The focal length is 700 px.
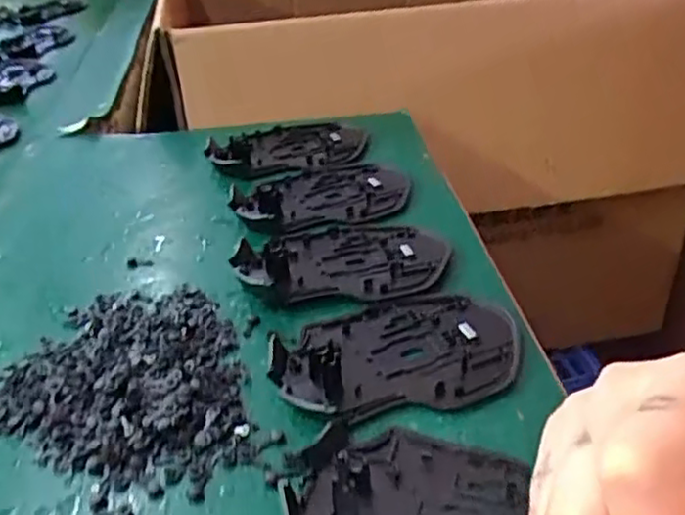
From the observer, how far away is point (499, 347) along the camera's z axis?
0.320 metres

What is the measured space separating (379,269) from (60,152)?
0.283 m

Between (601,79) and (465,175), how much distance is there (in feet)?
0.506

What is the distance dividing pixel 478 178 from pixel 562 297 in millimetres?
225

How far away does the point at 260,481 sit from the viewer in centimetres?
26.6

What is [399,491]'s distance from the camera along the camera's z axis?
25.8 cm

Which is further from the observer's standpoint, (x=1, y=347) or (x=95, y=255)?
(x=95, y=255)

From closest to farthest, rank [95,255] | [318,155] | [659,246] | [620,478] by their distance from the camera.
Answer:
[620,478] < [95,255] < [318,155] < [659,246]

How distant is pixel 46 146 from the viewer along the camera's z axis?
525 mm

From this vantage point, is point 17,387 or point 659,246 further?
point 659,246

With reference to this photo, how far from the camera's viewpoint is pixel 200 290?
1.205 ft

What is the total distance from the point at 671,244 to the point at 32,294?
654 millimetres

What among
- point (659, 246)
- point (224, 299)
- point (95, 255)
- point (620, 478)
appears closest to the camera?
point (620, 478)

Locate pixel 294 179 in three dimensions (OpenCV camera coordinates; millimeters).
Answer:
(-33, -52, 470)

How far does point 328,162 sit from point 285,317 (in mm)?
176

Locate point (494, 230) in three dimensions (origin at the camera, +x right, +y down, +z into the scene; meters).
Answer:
(0.150, -0.027, 0.689)

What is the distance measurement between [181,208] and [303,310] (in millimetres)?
149

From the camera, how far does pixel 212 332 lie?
0.335 meters

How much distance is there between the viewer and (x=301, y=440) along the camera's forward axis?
280 mm

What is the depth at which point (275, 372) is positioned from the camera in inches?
11.78

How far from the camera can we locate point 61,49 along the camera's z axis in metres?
0.755

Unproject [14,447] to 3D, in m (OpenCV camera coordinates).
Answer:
(-0.134, 0.078, 0.283)

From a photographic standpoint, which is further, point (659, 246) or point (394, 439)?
point (659, 246)
